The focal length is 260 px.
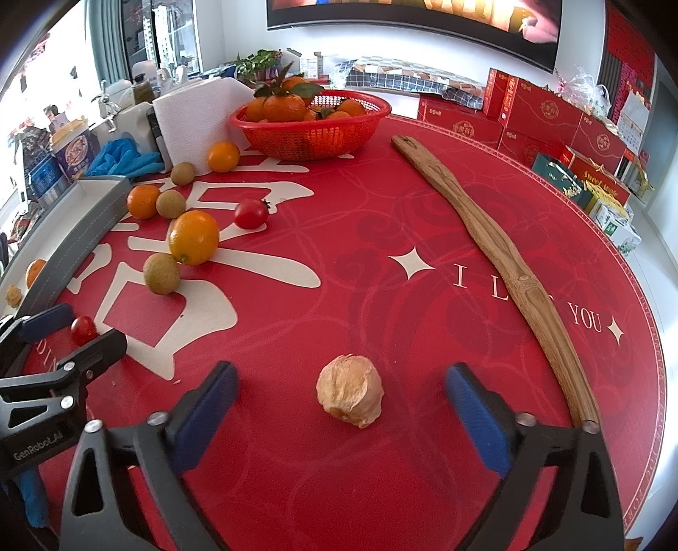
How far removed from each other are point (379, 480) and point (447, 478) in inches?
1.18

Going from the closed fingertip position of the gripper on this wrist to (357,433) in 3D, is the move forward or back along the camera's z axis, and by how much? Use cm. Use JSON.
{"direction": "back", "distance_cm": 3.1}

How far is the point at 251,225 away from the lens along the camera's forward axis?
0.537 feet

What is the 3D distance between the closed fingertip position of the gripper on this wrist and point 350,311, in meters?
0.026

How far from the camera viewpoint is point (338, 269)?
0.150m

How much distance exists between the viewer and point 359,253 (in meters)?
0.158

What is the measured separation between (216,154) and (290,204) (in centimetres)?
10.4

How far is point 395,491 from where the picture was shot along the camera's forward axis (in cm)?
8.2

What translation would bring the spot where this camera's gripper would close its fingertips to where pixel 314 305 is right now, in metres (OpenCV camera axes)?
(-0.015, -0.028, 0.007)

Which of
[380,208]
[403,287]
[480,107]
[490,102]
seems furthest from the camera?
[480,107]

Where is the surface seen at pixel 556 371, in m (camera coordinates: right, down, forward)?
(0.121, 0.046, 0.104)

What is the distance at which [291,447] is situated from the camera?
9.4cm

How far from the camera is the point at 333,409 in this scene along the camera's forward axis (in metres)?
0.088

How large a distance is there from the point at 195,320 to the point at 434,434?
0.134 metres

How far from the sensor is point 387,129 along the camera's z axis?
0.296m

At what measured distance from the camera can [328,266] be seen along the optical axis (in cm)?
15.2

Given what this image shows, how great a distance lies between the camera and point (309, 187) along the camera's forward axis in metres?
0.203

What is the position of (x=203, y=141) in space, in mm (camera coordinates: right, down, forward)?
(-137, -147, 203)

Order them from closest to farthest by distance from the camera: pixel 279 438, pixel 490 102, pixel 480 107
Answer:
pixel 279 438, pixel 490 102, pixel 480 107

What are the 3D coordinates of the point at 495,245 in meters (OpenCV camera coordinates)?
(0.106, -0.030, 0.155)

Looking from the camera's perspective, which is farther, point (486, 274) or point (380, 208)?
point (380, 208)

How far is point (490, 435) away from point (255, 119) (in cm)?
31.3

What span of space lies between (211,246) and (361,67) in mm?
1476

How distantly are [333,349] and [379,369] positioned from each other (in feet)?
0.078

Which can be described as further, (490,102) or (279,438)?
(490,102)

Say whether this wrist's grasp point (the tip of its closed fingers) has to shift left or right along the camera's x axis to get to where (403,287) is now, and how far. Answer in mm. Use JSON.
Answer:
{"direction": "right", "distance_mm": 33}

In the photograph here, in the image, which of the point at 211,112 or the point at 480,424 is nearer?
the point at 480,424
